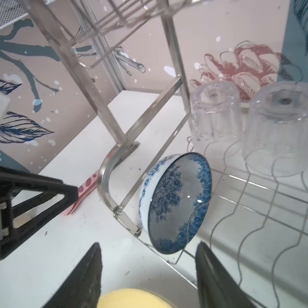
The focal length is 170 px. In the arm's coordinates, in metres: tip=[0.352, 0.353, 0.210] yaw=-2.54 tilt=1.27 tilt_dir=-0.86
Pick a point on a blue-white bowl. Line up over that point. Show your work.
Blue-white bowl: at (176, 203)
Going straight down, the gripper lands at: (197, 300)
Error right in the image: about -0.001 m
Error up in the image: about 0.097 m
Image right, in the arm's axes = (cos(yaw), sin(yaw)) = (cos(-2.54), sin(-2.54)) = (-0.824, -0.566)
Image up, in the arm's axes = (-sin(yaw), cos(yaw)) = (0.566, -0.824)
Move = error right * image right + error up * image up = -0.001 * (-0.824, -0.566) + 0.097 * (0.566, -0.824) = (0.056, -0.079) m
Goal = tip + move = (0.352, 0.353) + (0.056, -0.079) = (0.408, 0.274) m
Length of the move = sqrt(0.056^2 + (-0.079)^2) = 0.097 m
Lined up before the move (within 0.02 m)? 0.097 >= 0.02, so no
